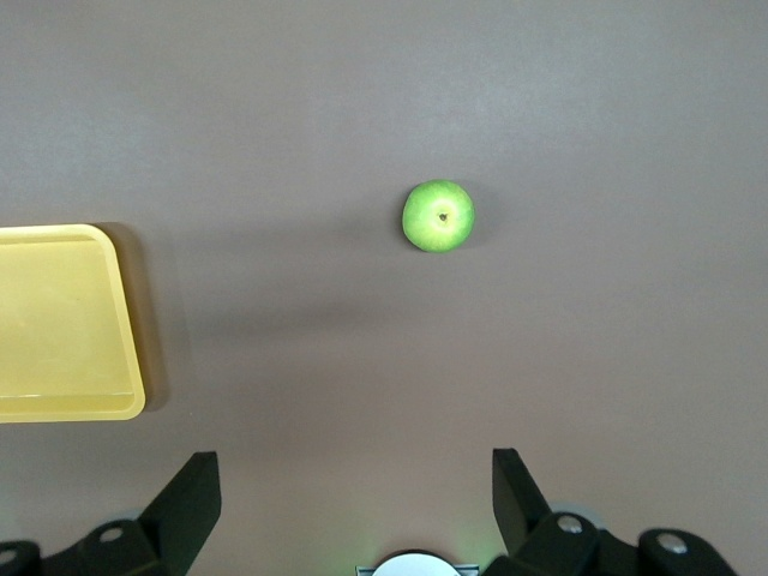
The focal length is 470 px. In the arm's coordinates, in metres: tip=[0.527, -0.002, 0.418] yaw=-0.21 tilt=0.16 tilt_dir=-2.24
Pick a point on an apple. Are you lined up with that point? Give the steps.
Apple: pixel (438, 213)
Going straight down, the gripper lands at: (398, 250)
Gap right in the picture ≈ 0.045 m
Gap up in the picture ≈ 0.052 m
Picture right, in the arm's axes = (cos(yaw), sin(yaw)) = (cos(-0.21), sin(-0.21)) = (0.978, -0.208)
Picture up, in the arm's axes = (-sin(yaw), cos(yaw)) = (0.208, 0.978)
Move = gap right · picture right + gap up · picture up = 0.045 · (0.978, -0.208) + 0.052 · (0.208, 0.978) = (0.055, 0.041) m
New position = tip + move = (0.527, -0.002) + (0.055, 0.041) = (0.582, 0.039) m
Length of the move = √(0.055² + 0.041²) = 0.069 m
Lined up (within 0.02 m)? 0.069 ≥ 0.02, so no
